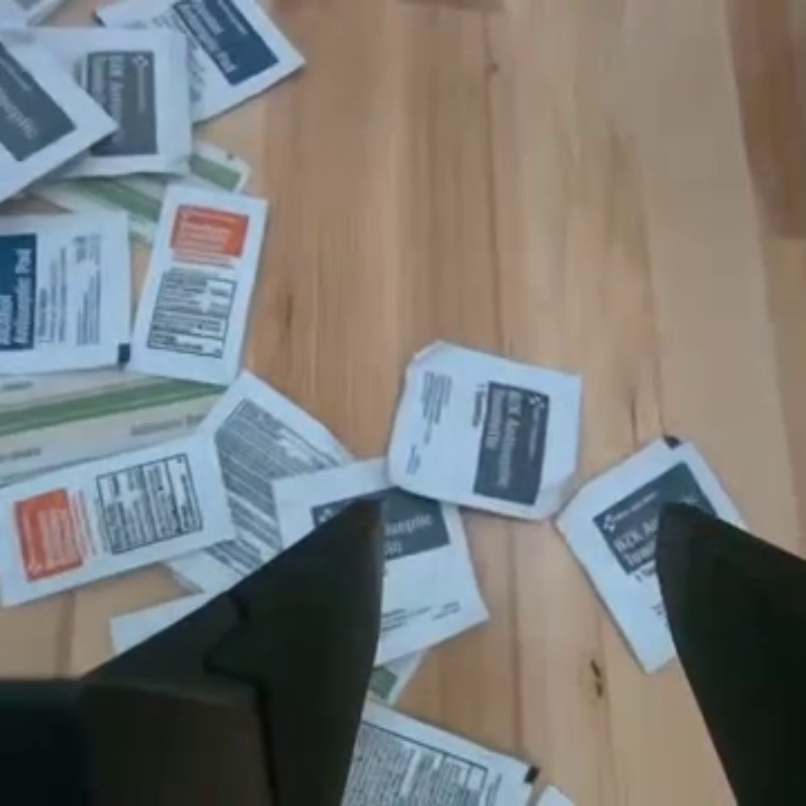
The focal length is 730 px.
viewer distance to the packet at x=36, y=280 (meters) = 0.212
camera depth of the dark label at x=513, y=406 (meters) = 0.228
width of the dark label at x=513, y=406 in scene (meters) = 0.020
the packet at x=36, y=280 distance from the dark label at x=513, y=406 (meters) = 0.147
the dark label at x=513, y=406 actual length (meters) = 0.035
